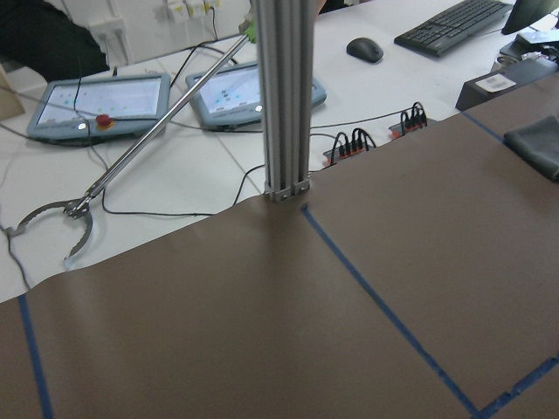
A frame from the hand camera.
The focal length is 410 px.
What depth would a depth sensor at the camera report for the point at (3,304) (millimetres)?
476

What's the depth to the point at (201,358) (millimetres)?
457

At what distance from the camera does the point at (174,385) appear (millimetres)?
440

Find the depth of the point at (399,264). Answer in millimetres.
540

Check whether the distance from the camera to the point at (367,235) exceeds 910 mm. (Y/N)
N.

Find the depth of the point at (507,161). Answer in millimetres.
657

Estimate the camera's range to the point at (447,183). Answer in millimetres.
624

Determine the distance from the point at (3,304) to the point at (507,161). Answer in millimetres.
743

